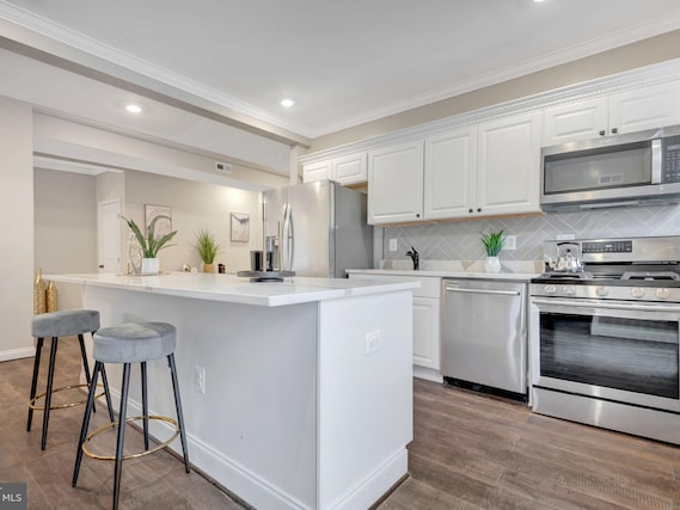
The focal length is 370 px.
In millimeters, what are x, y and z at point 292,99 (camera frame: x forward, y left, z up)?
(3673, 481, 1554)

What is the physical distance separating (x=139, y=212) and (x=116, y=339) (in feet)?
16.4

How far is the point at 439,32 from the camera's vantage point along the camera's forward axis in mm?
2628

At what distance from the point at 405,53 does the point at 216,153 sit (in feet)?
11.6

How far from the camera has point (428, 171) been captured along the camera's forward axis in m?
3.37

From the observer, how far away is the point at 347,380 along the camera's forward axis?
1457mm

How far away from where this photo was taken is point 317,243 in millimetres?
3705

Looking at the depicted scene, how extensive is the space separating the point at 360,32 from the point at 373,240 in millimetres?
2089

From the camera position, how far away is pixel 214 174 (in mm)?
5714

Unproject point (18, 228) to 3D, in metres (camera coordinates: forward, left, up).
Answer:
(3.65, 3.29, 0.27)

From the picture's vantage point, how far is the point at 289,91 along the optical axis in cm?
350

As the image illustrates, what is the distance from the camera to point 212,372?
1.77m

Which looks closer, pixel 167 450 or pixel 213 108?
pixel 167 450

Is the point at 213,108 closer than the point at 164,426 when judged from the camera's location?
No

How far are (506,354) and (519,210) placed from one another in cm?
110

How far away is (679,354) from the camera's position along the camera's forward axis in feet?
6.94

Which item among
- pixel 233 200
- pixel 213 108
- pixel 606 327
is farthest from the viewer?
pixel 233 200

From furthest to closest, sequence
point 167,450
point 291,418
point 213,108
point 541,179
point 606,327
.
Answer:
point 213,108 > point 541,179 > point 606,327 > point 167,450 > point 291,418

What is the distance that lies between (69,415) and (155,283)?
1.47 m

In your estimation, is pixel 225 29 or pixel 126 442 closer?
pixel 126 442

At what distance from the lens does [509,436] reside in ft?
7.15

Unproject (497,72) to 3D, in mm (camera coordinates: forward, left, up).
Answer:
(3160, -1324, 1541)

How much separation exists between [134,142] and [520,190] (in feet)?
15.0
